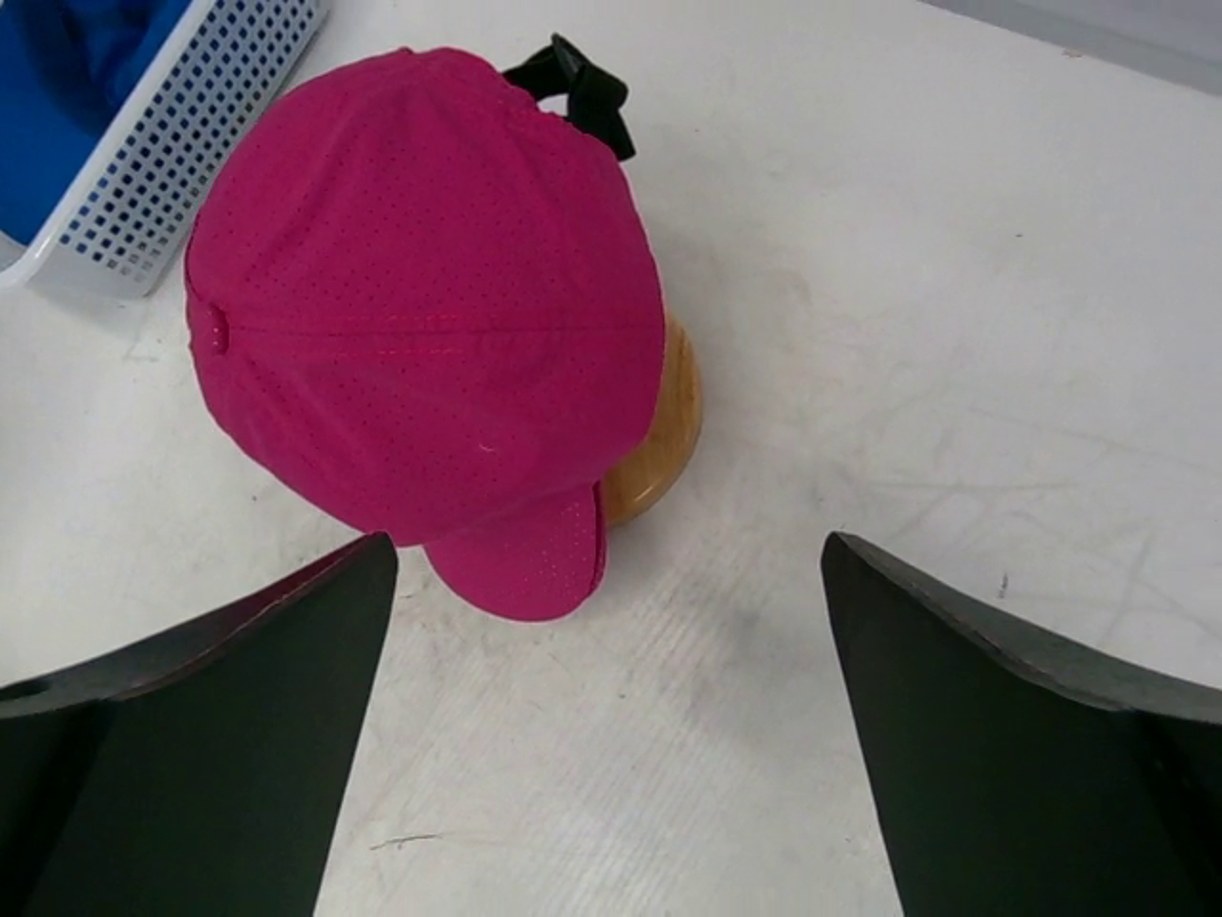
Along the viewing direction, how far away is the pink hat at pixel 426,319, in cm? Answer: 21.1
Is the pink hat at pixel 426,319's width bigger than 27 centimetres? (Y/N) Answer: N
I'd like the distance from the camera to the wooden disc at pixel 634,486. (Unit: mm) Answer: 401
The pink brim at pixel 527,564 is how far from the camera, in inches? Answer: 12.4
